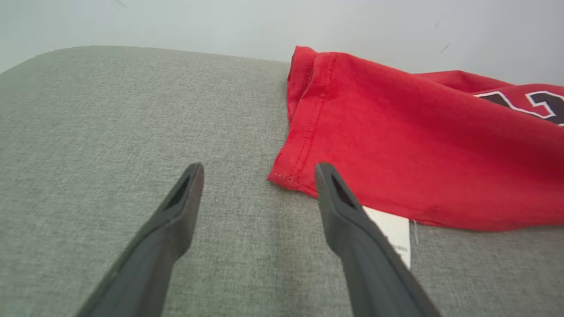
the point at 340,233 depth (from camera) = 8 cm
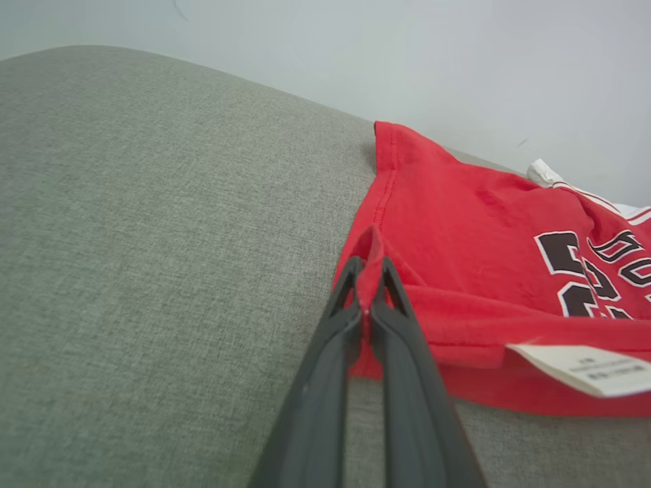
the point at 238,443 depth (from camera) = 12 cm
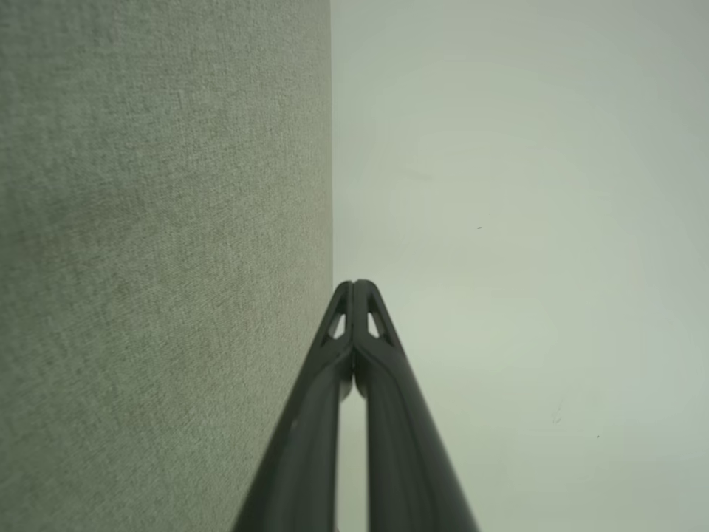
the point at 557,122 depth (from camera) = 41 cm
